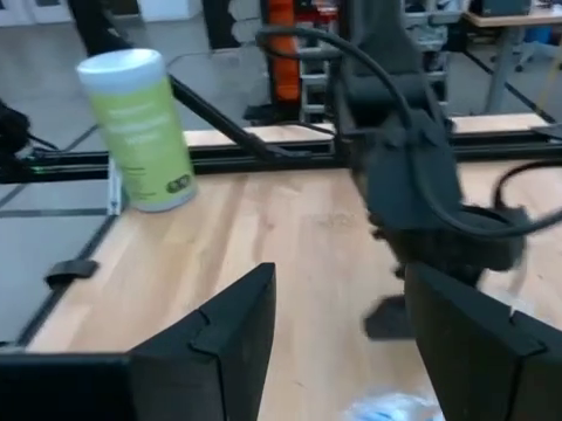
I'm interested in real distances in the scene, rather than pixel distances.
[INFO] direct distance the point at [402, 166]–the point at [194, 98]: 42.9 cm
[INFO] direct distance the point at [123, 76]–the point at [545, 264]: 54.3 cm
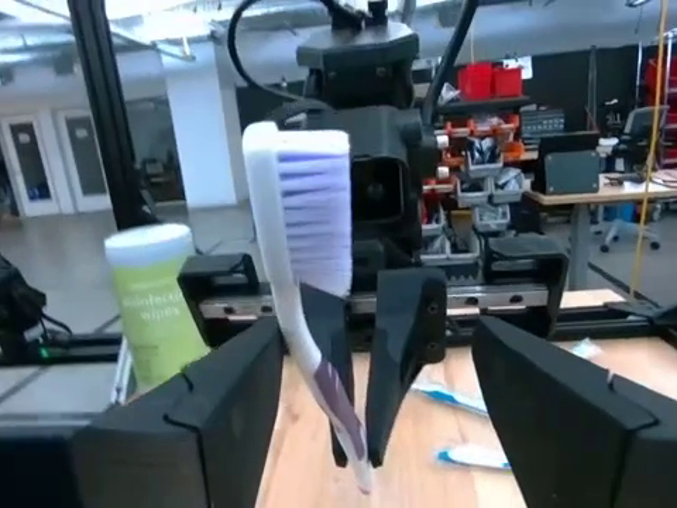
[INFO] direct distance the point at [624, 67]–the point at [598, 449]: 535.9 cm
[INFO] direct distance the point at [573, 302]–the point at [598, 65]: 460.2 cm
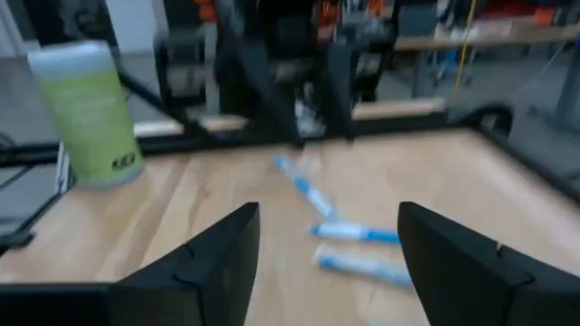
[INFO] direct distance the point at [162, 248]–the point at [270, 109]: 27.5 cm
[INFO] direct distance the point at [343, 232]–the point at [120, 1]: 556.6 cm
